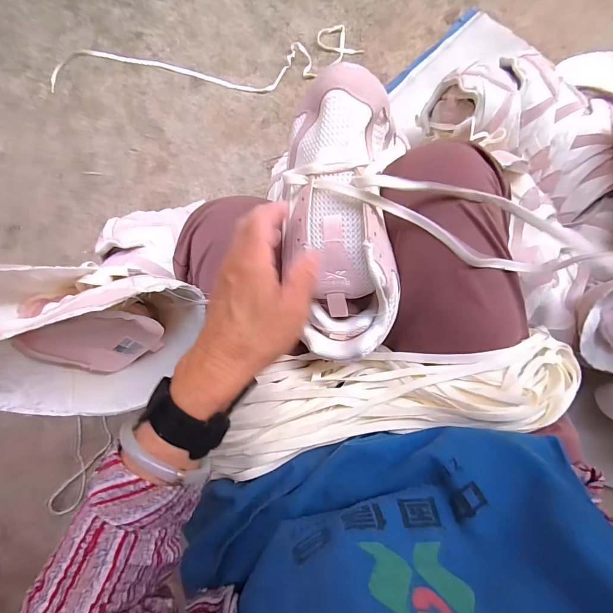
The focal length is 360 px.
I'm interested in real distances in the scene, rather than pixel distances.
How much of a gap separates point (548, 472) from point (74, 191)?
961 millimetres

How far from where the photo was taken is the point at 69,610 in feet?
0.65

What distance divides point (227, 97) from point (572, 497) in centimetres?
87.5

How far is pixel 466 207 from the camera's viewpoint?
304 mm

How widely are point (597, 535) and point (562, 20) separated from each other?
3.318ft

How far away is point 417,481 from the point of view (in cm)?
27.1

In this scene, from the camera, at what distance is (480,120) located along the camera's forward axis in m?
0.62

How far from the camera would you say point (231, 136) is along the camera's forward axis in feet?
2.63

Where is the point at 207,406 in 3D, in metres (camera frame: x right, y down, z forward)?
(-0.062, 0.064, 0.223)

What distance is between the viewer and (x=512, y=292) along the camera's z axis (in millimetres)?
327

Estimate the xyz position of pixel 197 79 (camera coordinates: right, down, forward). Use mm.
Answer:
(-241, -495, 808)

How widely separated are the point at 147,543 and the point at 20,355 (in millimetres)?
195

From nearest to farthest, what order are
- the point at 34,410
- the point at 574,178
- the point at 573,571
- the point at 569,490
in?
the point at 573,571 < the point at 569,490 < the point at 34,410 < the point at 574,178

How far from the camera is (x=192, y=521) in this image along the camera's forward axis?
0.36m

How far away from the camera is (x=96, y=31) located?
82.4cm

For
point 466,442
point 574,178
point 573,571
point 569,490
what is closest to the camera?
point 573,571

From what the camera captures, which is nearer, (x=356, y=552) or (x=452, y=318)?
(x=356, y=552)

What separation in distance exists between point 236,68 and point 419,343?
0.77 metres

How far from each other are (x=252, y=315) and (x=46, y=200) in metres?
0.85

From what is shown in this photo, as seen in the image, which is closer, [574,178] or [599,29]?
[574,178]

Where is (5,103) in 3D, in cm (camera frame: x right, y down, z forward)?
(-69.1, -46.3, 82.5)

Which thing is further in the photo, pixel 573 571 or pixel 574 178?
pixel 574 178

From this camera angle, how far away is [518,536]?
23.2 centimetres
